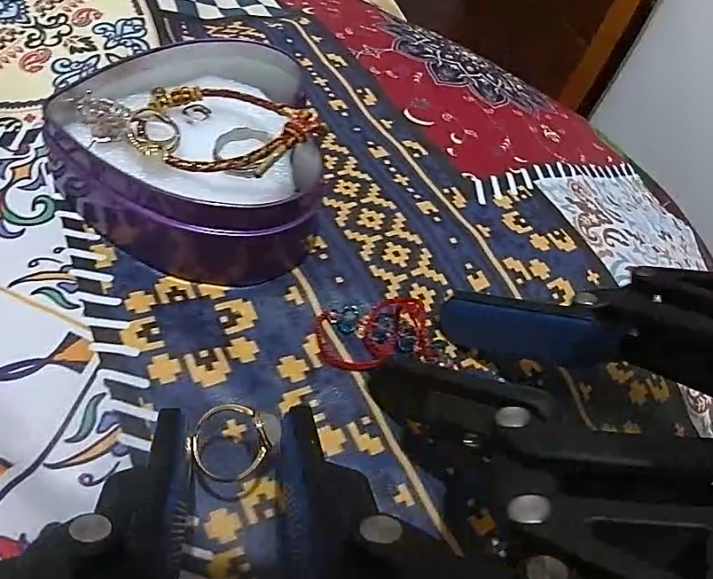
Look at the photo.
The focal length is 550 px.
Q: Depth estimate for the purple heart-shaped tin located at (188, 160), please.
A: 16.3 cm
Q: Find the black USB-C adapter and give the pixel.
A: not in the image
